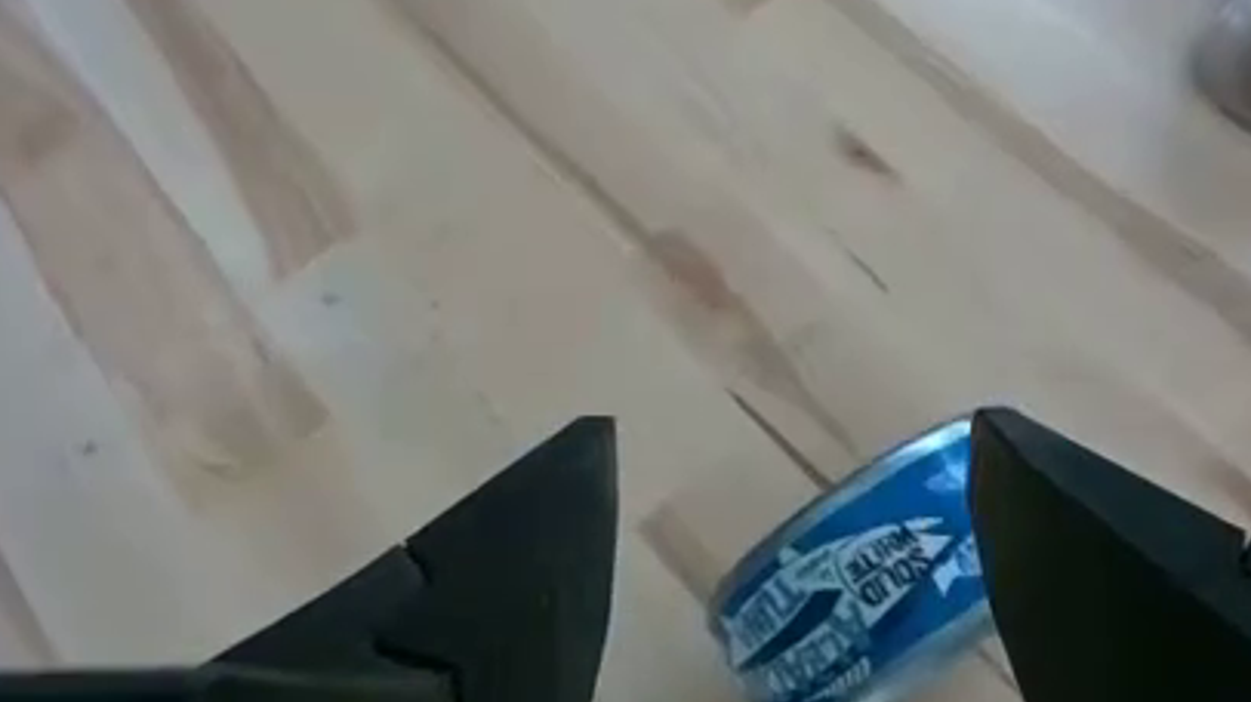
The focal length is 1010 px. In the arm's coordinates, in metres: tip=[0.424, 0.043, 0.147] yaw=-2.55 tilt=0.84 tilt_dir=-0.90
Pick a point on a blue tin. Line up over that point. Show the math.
Blue tin: pixel (851, 608)
Where the gripper would land: (818, 602)
Error right in the picture ≈ 0.006 m
Error up in the picture ≈ -0.002 m
Picture right, in the arm's axes = (cos(yaw), sin(yaw)) = (cos(-2.55), sin(-2.55)) = (-0.830, -0.558)
Picture up, in the arm's axes = (-sin(yaw), cos(yaw)) = (0.558, -0.830)
Move = error right · picture right + error up · picture up = 0.006 · (-0.830, -0.558) + (-0.002) · (0.558, -0.830) = (-0.006, -0.002) m
New position = tip + move = (0.424, 0.043) + (-0.006, -0.002) = (0.418, 0.041) m
Distance to move = √((-0.006)² + (-0.002)²) = 0.006 m
Lined up to begin with (within 0.02 m)? 0.006 < 0.02, so yes
